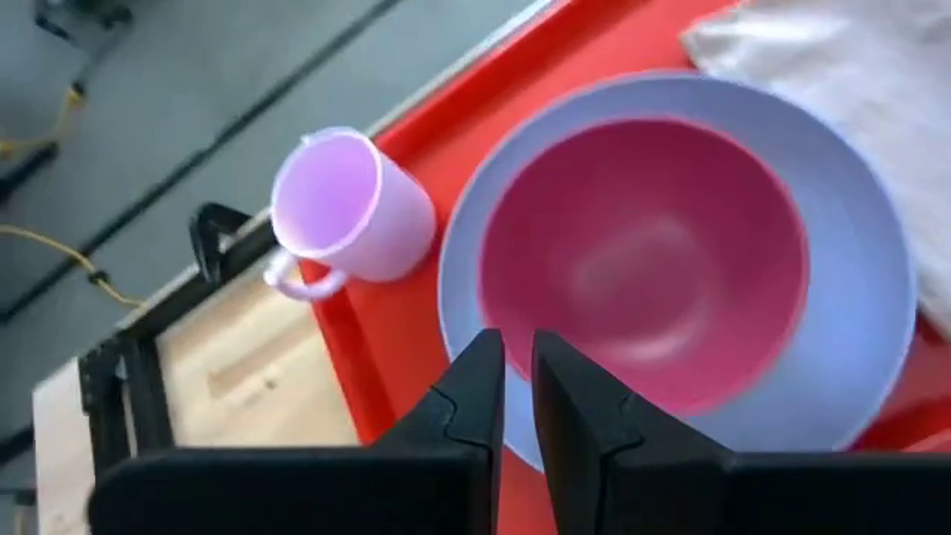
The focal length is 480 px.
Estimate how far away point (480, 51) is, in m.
0.382
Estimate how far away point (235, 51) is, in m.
2.022
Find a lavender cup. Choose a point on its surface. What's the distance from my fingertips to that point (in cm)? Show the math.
Where the fingertips would meet: at (523, 355), depth ≈ 11.0 cm
Lavender cup: at (349, 201), depth ≈ 36.5 cm
Ahead = object depth − fingertip depth = 36.5 − 11.0 = 25.5 cm
Right of the fingertips ≈ -10.8 cm
Down from the fingertips ≈ -7.2 cm
Distance = √(ahead² + right² + down²) = √(25.5² + (-10.8)² + (-7.2)²) = 28.6 cm
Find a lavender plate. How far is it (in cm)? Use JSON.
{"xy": [877, 283], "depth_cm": 23.8}
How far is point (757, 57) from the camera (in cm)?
29.9
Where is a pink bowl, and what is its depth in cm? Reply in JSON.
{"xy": [647, 268], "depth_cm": 28.3}
